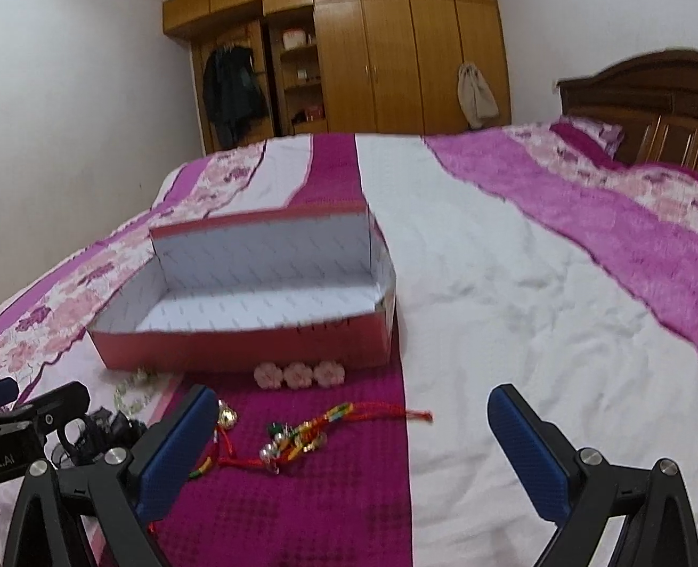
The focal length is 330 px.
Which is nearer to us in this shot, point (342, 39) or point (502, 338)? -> point (502, 338)
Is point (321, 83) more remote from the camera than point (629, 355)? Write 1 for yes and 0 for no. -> 1
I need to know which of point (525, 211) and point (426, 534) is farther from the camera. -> point (525, 211)
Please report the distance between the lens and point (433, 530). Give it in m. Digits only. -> 0.120
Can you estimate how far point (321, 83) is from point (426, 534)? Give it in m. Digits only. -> 3.120
